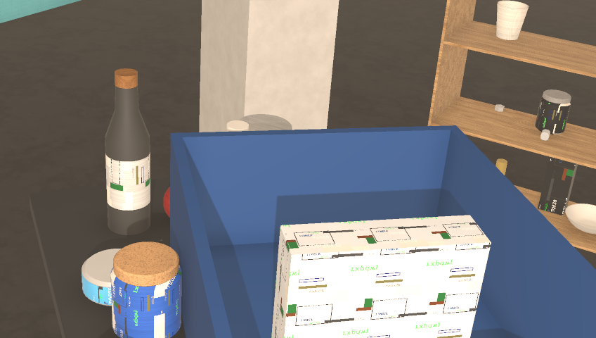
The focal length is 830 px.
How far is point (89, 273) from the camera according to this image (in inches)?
39.76

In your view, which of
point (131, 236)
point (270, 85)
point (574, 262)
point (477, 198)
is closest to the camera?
point (574, 262)

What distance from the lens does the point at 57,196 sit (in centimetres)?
124.4

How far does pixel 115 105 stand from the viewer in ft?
3.60

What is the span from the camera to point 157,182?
1.31m

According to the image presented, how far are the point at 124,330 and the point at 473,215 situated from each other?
0.47 m

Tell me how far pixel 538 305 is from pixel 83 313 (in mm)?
535

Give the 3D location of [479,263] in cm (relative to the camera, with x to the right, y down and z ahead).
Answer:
(19.9, 10.3, 90.5)

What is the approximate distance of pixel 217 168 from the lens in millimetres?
1094

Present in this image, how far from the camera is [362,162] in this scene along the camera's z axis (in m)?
1.14

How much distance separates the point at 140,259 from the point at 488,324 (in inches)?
17.22

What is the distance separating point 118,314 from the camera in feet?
3.07

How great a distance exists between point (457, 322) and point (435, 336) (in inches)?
1.17

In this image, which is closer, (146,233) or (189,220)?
(189,220)

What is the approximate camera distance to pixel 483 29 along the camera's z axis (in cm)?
244.8

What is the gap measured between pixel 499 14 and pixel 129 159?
1536mm

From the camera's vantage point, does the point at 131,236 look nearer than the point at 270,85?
Yes

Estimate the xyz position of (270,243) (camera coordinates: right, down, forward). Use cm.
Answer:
(-3.8, 10.5, 116.4)

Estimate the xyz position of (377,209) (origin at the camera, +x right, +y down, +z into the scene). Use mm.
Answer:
(113, 58, 1182)

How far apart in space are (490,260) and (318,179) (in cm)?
25.6

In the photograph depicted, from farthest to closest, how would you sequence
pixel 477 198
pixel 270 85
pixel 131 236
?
pixel 270 85 > pixel 131 236 > pixel 477 198

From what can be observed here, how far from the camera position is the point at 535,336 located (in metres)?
0.94
